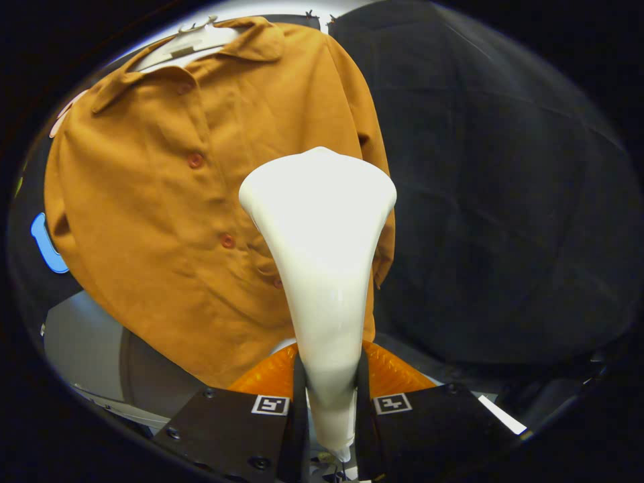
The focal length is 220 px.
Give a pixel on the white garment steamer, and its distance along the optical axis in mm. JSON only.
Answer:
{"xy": [320, 268], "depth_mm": 104}

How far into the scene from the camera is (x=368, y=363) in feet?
0.34

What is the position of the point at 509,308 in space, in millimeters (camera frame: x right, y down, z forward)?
(568, 228, 453)

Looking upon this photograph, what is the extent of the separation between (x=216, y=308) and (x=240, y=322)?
4.1 centimetres

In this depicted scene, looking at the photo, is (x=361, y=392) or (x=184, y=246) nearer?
(x=361, y=392)

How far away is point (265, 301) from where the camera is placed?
260 millimetres

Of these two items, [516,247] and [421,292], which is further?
[421,292]

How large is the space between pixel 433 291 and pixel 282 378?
708 millimetres

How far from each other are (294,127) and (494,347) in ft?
2.97

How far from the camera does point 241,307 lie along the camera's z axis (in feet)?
0.81

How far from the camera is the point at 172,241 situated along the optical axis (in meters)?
0.19

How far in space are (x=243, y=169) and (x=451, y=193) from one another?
0.54 meters

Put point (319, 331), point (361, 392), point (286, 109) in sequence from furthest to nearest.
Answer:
point (286, 109) > point (319, 331) > point (361, 392)

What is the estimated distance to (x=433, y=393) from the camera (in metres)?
0.06

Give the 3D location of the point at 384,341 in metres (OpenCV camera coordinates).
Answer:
(0.276, 0.507, 0.856)

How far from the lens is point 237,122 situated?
17.2 cm

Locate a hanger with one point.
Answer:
(193, 41)

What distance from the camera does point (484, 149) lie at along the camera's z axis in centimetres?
39.7

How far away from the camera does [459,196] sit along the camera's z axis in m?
0.50
